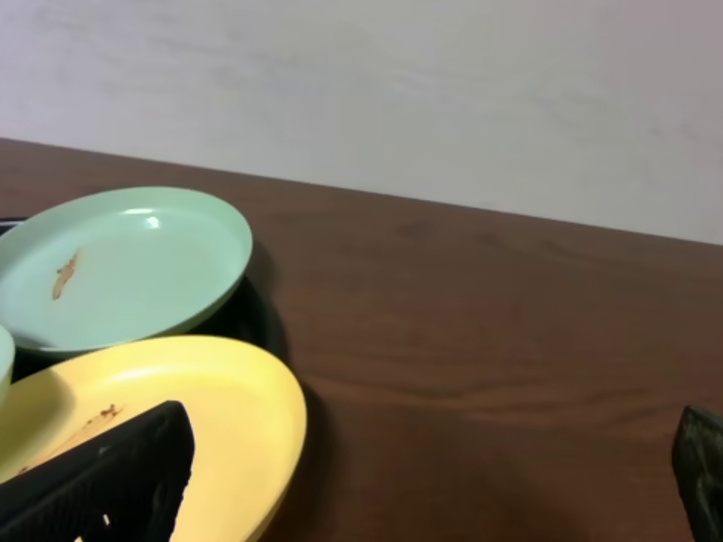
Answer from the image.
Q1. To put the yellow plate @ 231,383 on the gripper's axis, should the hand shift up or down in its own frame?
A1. Down

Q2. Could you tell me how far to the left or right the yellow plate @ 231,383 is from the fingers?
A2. Left by 10.4 cm

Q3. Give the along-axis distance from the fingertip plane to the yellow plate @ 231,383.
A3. 13.6 cm

